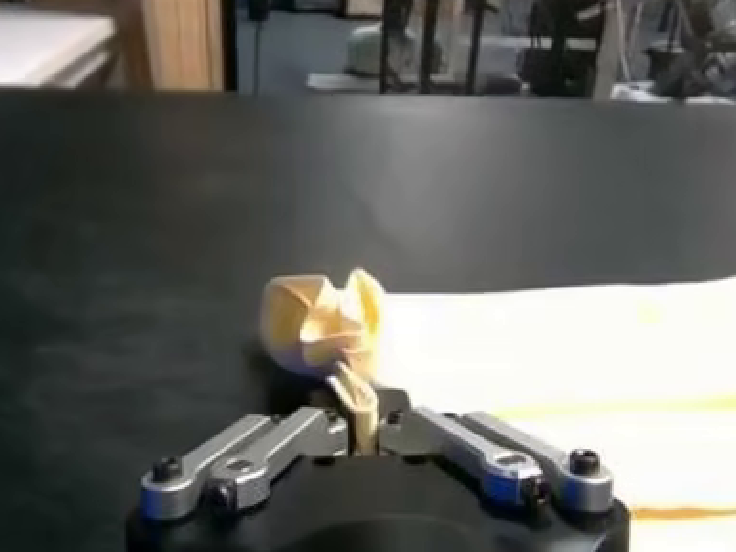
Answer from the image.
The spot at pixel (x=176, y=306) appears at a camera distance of 28 cm.
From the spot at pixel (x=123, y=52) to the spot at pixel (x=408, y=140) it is 72 cm.
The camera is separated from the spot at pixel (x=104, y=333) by 26 cm.
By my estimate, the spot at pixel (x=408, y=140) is 49 cm from the camera.
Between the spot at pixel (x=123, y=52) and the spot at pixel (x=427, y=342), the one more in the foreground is the spot at pixel (x=427, y=342).
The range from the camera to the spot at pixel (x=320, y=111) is 54 cm.
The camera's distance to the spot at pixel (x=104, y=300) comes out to 28 cm.
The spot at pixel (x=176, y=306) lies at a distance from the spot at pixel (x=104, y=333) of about 3 cm.
